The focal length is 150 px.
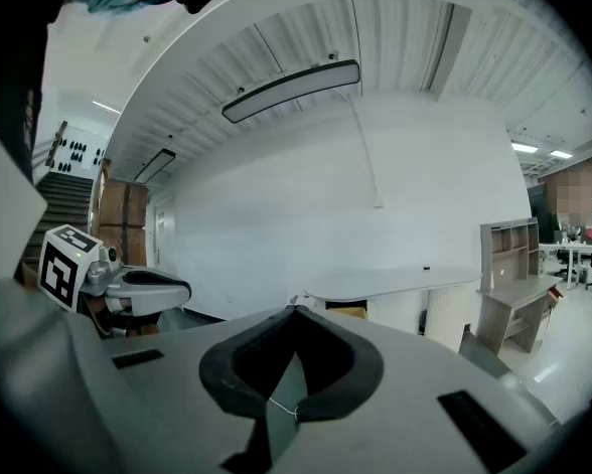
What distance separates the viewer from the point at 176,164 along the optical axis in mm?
2184

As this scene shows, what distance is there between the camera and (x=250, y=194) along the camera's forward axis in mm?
1682

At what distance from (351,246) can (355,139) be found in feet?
3.43

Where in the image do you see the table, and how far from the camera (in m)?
[395, 281], 0.839 m

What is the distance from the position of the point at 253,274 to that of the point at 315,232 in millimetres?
845

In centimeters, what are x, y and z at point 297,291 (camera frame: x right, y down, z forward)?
(1.6, 54.5, 147.9)

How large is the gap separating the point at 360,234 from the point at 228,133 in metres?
2.13

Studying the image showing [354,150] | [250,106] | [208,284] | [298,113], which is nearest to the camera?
[250,106]

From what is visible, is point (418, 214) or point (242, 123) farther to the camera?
point (242, 123)

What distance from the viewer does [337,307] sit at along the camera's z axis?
91.0 cm

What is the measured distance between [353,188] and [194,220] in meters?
2.21

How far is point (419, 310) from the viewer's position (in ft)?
3.52

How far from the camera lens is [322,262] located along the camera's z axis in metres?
1.39

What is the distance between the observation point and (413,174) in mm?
1100

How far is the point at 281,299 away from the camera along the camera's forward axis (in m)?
1.54

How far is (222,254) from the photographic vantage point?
1830mm

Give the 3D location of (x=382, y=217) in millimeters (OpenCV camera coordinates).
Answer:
(749, -161, 1211)

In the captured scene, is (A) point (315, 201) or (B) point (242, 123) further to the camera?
(B) point (242, 123)
